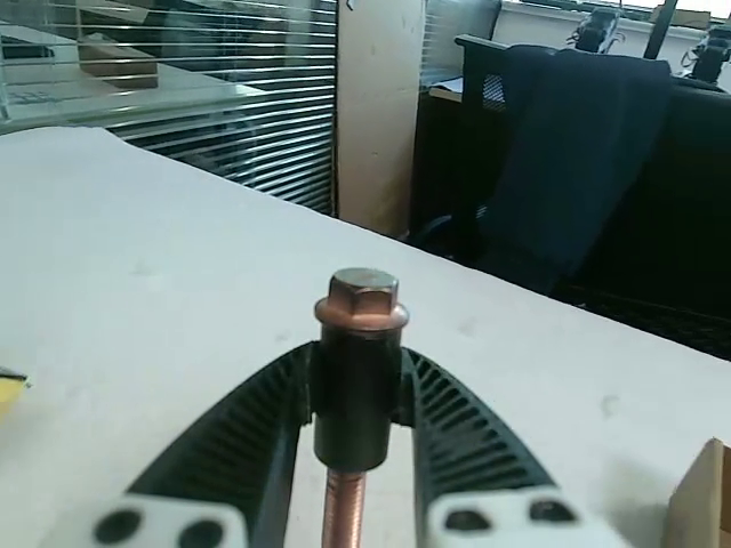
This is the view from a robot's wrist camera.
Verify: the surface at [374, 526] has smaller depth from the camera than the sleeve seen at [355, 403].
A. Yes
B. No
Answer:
B. No
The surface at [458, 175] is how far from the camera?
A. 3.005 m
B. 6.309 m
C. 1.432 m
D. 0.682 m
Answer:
D. 0.682 m
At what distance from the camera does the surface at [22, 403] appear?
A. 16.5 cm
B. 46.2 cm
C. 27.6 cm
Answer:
C. 27.6 cm
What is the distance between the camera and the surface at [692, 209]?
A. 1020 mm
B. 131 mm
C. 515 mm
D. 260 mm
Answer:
C. 515 mm
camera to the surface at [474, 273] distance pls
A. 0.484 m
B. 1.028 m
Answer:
A. 0.484 m
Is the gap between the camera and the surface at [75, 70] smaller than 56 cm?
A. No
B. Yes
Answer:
A. No
